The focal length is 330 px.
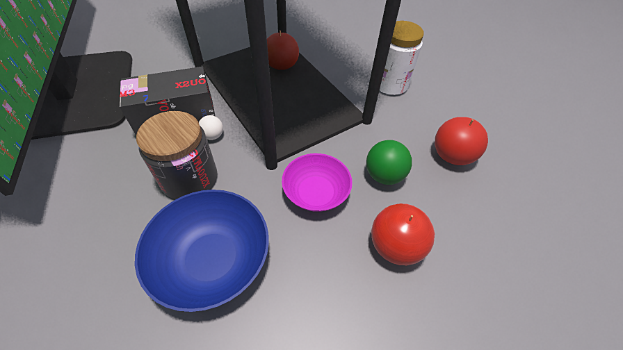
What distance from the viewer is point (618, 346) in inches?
15.08

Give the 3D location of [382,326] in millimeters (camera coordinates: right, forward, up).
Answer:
(84, 388, -178)

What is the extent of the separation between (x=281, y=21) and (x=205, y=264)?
20.44 inches

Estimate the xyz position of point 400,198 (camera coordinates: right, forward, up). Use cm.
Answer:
(13.3, 49.6, -3.5)

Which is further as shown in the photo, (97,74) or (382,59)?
(97,74)

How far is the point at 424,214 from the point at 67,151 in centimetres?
55.1

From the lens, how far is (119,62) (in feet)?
2.151

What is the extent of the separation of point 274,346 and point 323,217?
0.576 feet

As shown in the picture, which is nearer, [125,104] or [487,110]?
[125,104]

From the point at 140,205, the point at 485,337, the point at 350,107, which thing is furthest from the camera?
the point at 350,107

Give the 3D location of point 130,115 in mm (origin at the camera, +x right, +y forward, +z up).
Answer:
(-276, 505, 91)

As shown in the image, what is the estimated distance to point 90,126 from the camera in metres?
0.552

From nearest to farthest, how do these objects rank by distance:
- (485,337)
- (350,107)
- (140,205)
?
1. (485,337)
2. (140,205)
3. (350,107)

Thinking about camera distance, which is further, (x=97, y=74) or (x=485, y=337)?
(x=97, y=74)

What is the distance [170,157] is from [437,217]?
37.2cm

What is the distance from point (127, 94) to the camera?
0.504m

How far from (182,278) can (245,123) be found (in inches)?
10.68

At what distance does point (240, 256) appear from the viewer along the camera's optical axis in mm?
429

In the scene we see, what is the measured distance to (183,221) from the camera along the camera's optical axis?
44.2 centimetres

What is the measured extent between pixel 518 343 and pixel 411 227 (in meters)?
0.180

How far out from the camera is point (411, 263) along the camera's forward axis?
401 mm

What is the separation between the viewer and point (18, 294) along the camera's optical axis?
398 mm

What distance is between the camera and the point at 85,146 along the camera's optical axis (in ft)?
1.764
